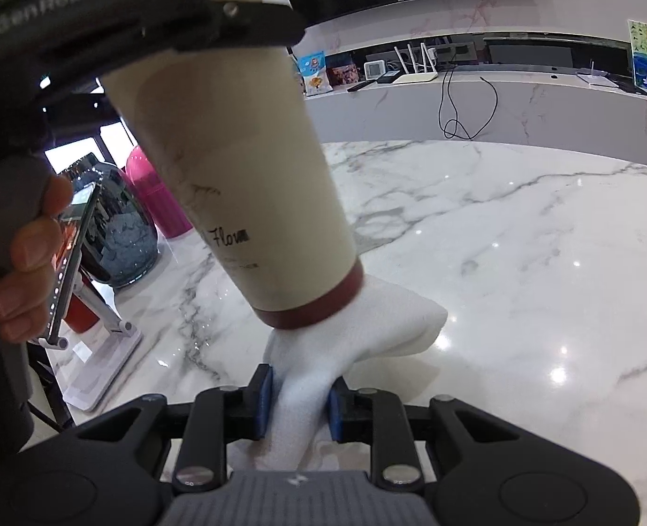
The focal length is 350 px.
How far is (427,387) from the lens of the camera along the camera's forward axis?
0.192 meters

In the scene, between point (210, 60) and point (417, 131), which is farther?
point (417, 131)

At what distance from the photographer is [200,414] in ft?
0.244

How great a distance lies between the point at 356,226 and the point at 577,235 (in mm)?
216

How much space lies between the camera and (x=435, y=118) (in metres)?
1.349

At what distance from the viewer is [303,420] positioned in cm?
10.8

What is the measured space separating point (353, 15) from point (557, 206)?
1650mm

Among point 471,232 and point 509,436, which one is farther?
point 471,232

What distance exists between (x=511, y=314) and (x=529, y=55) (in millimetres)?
1517

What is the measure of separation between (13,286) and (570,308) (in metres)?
0.293

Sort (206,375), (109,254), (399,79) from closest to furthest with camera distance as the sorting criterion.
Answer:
(206,375), (109,254), (399,79)

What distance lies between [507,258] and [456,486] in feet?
0.794

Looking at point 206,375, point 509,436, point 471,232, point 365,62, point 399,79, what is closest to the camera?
point 509,436

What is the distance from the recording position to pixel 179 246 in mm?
457

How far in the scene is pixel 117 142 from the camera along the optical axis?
2347 millimetres

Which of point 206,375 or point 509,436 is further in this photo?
point 206,375

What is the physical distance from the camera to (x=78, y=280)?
266 millimetres

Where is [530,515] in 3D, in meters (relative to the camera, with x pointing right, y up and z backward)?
(0.036, -0.040, -0.039)

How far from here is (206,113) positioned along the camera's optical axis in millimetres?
102

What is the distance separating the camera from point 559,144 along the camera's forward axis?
1082 millimetres

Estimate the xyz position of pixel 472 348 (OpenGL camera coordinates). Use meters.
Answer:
(0.094, -0.052, -0.203)

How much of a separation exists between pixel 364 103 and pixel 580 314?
151.4 centimetres

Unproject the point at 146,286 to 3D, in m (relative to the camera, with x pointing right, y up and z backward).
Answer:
(-0.220, -0.027, -0.400)
